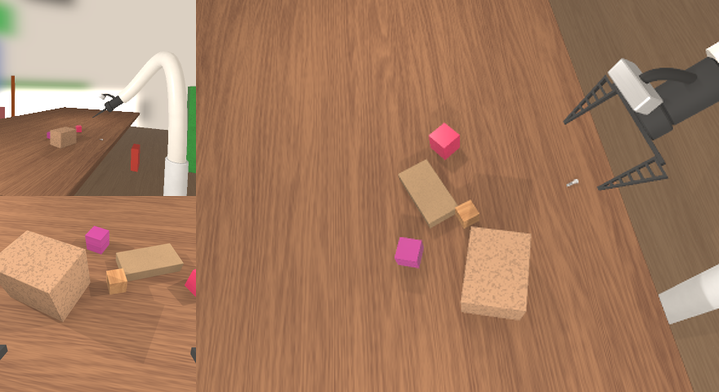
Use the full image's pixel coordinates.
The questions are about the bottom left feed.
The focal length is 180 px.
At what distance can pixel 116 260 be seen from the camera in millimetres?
349

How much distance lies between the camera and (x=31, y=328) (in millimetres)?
283

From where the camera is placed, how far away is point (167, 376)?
0.751 ft

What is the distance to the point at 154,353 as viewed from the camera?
0.247 meters

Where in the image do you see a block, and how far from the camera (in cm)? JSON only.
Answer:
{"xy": [116, 281], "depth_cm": 28.9}

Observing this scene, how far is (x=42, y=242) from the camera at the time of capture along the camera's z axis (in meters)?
0.277

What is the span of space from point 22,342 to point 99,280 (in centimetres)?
16.4

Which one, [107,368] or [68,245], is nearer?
[107,368]

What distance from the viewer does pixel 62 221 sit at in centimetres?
44.8

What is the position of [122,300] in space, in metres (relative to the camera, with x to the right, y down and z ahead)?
(0.043, 0.010, 0.303)

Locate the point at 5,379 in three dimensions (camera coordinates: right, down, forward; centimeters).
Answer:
(-12.4, 11.5, 24.1)

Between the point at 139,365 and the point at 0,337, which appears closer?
the point at 139,365

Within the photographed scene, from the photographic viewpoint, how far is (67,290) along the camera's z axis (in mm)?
259

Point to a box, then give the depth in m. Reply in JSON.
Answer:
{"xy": [42, 273], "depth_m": 0.239}

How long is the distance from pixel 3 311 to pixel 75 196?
395 mm

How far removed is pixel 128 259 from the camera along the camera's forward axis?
0.326 metres

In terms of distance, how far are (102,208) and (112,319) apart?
13.24 inches

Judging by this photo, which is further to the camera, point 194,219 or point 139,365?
point 194,219

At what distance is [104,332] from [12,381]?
0.455 feet
